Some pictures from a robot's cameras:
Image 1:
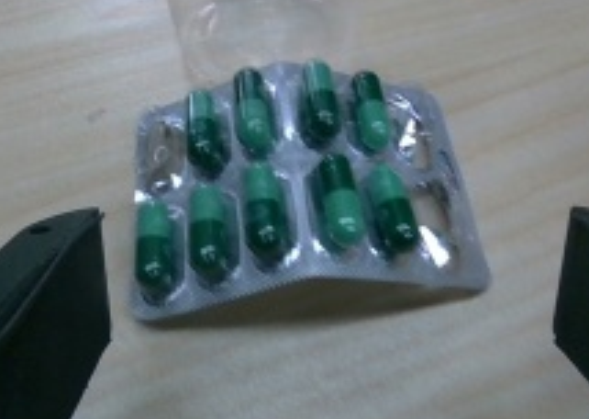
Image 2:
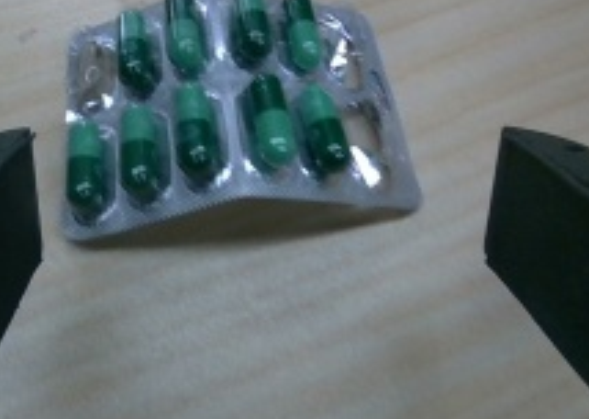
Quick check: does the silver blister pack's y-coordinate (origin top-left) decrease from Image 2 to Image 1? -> no
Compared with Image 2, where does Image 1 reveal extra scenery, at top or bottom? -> top
